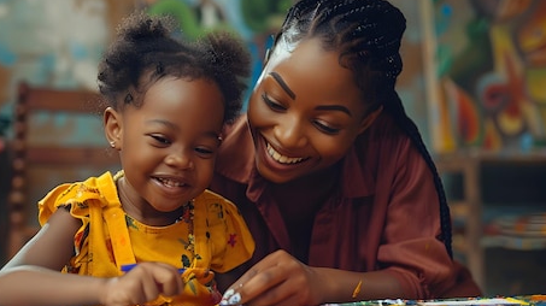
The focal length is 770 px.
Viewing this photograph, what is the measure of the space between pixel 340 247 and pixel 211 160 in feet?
1.31

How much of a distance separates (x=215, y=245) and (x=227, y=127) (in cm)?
30

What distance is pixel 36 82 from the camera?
3439 mm

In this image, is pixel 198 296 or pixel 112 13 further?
pixel 112 13

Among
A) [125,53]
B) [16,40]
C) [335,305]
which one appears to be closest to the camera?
[335,305]

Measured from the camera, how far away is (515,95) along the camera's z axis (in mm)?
3725

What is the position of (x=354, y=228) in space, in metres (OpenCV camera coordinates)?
(0.16, 0.15, 1.52)

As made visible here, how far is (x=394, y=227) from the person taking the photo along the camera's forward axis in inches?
57.3

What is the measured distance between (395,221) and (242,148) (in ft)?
1.07

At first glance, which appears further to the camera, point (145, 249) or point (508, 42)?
point (508, 42)

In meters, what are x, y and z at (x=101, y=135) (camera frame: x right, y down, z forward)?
(-0.79, -0.08, 3.50)

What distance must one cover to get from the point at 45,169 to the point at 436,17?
78.5 inches

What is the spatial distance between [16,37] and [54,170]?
2.05ft

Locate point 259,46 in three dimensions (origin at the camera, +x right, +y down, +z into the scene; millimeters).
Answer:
(-63, -509, 3655)

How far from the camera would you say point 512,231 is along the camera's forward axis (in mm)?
3381

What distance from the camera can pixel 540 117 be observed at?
3.72 metres

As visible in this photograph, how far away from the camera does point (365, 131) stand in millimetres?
1567

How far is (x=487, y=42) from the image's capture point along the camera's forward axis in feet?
12.4

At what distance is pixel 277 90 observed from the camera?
1319 millimetres

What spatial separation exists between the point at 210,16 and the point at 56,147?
0.98 meters

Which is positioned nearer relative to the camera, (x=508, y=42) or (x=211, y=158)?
(x=211, y=158)

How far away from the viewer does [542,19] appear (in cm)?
381

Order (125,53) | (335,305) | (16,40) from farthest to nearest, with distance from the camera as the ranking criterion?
(16,40), (125,53), (335,305)
